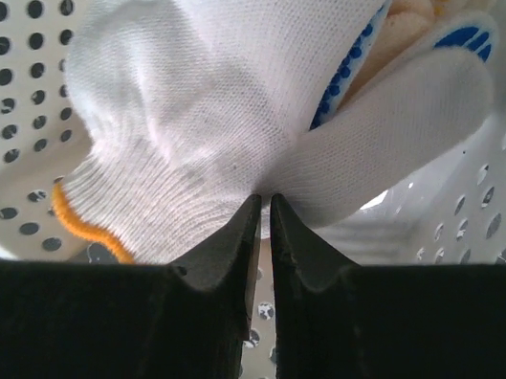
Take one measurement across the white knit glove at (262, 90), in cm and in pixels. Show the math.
Real size: about 14.8 cm
Edge pixels: (70, 90), (490, 90)
Size in pixels = 490 - 70 = 420 px
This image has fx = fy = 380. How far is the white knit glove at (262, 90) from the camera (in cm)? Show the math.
Depth = focal length * real size / size in pixels = 380 * 14.8 / 420 = 13.4 cm
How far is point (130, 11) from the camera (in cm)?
13.3
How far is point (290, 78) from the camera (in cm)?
11.5
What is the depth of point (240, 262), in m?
0.081
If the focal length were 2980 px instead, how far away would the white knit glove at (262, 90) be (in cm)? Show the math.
Depth = focal length * real size / size in pixels = 2980 * 14.8 / 420 = 105.0 cm
